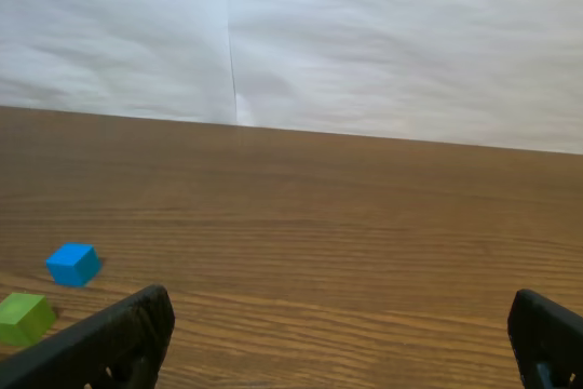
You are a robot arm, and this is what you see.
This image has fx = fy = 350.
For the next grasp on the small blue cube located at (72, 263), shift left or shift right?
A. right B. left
B.
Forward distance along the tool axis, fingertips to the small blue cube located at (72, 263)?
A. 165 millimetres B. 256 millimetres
A.
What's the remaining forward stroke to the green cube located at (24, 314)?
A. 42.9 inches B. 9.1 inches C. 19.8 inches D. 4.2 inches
D.
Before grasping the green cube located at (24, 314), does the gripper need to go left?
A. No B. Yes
B.
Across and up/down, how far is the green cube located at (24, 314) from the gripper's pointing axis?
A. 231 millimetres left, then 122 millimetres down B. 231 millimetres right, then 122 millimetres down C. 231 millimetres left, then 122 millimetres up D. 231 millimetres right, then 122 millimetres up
A.
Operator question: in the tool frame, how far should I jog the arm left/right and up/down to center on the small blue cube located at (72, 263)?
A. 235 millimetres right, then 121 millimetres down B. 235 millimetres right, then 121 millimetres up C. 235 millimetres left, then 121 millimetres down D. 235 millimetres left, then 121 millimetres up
C.
